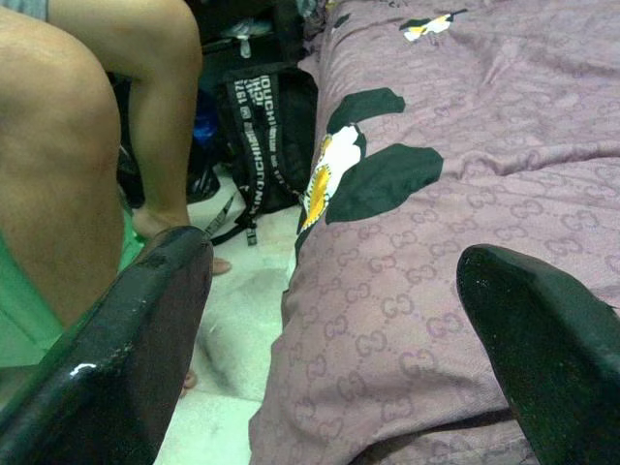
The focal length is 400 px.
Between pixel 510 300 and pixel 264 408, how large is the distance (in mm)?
205

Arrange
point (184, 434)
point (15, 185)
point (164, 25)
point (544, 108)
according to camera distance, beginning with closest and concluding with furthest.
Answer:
1. point (544, 108)
2. point (15, 185)
3. point (164, 25)
4. point (184, 434)

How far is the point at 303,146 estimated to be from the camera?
1008 mm

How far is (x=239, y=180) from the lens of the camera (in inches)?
40.98

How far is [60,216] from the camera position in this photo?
412 millimetres

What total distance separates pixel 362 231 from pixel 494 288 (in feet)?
0.571

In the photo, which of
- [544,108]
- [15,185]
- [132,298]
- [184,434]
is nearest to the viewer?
[132,298]

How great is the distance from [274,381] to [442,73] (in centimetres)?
40.0

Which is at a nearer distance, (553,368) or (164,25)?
(553,368)

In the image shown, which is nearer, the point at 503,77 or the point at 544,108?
the point at 544,108

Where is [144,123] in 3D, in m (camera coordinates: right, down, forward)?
(-0.282, -0.185, 0.664)

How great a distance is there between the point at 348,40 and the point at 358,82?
0.772 feet

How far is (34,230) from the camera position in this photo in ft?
1.354

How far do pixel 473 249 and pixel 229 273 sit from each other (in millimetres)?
854

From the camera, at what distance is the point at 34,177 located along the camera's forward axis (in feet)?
1.262

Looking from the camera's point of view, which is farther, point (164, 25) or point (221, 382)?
point (221, 382)

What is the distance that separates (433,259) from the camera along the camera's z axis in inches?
8.38

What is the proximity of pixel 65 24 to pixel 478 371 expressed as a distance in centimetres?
65.3

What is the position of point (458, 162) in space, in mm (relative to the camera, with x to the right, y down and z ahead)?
(105, -51, 282)

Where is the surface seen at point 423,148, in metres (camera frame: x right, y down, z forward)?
(0.090, -0.069, 0.320)

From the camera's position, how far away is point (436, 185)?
0.265m

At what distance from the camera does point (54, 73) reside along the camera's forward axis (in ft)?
1.179

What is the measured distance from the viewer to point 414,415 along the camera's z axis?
6.43 inches
